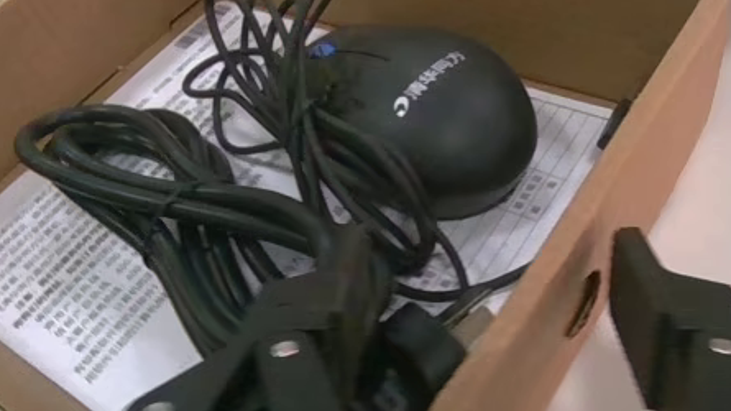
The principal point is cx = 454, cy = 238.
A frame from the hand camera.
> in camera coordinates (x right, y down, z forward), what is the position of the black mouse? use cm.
[-1.3, -4.7, 21.7]
